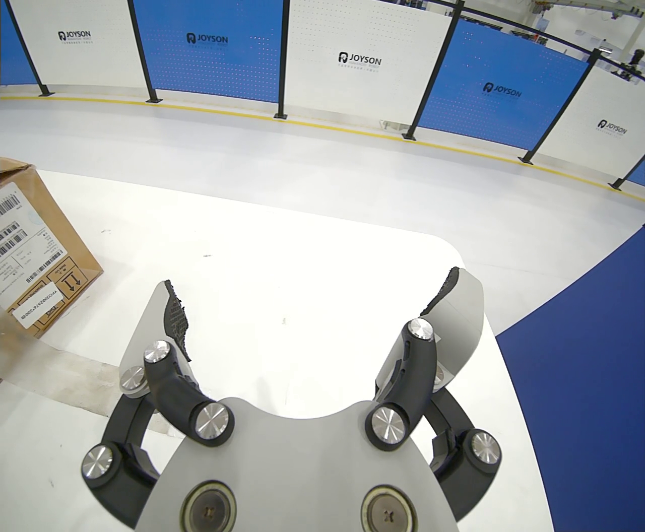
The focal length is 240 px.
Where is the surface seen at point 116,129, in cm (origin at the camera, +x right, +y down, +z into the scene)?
(-166.5, -112.7, 203.9)

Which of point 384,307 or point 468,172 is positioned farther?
point 468,172

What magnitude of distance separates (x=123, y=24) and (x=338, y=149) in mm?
2332

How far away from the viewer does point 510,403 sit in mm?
277

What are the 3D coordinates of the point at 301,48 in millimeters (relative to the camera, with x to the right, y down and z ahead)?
(-59, -1918, 2112)

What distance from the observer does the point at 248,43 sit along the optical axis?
213.1 centimetres

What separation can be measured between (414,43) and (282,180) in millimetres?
1796

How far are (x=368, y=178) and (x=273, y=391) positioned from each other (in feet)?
6.181

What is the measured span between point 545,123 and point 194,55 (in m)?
3.684

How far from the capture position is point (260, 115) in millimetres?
2528

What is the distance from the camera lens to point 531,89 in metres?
2.136

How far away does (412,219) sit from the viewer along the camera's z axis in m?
1.606

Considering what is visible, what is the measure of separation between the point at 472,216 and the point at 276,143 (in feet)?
5.573

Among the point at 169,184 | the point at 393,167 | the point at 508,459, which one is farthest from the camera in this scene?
the point at 393,167

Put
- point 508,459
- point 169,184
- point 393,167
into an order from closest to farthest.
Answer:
point 508,459, point 169,184, point 393,167

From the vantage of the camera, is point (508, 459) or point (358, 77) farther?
point (358, 77)

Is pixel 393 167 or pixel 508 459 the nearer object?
pixel 508 459

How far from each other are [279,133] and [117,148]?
1.317 meters

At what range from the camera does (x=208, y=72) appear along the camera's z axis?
2.328m

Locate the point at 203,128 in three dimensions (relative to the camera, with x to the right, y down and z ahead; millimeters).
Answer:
(-959, -1189, 2185)

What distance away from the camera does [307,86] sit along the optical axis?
232.8cm

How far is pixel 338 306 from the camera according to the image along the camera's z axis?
0.343 m

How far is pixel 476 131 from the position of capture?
8.112 feet
